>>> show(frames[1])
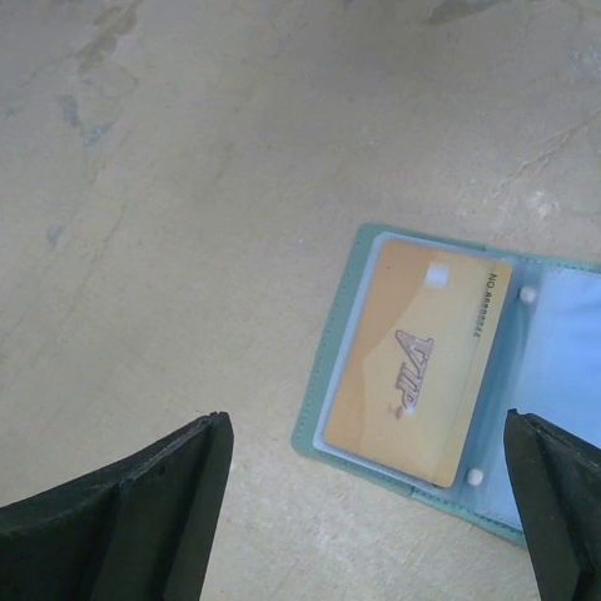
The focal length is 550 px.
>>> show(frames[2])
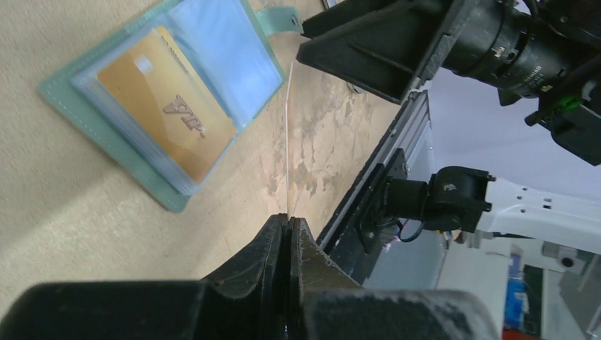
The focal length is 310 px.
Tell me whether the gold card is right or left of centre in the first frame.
Right.

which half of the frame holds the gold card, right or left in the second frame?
Left.

